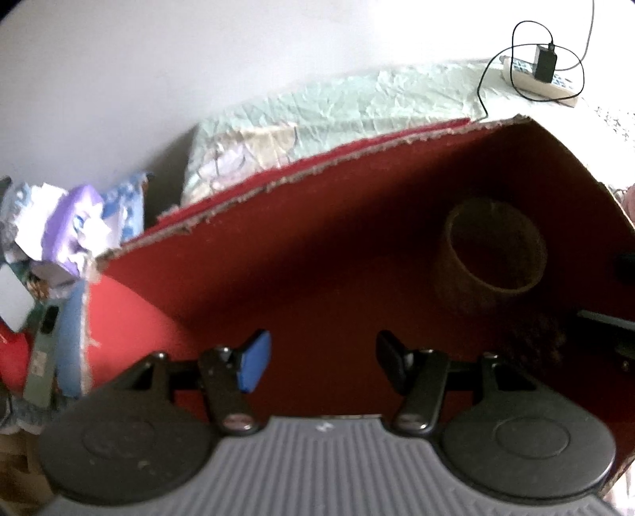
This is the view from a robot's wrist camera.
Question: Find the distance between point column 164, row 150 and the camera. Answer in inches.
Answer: approx. 19.1 in

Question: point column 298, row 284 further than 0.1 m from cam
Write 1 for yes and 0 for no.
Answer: 1

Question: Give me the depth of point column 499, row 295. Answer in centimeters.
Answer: approx. 16.3 cm

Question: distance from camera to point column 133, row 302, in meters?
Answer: approx. 0.159 m

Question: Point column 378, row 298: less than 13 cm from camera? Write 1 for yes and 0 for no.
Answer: 0

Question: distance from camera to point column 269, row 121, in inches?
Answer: approx. 16.1 in

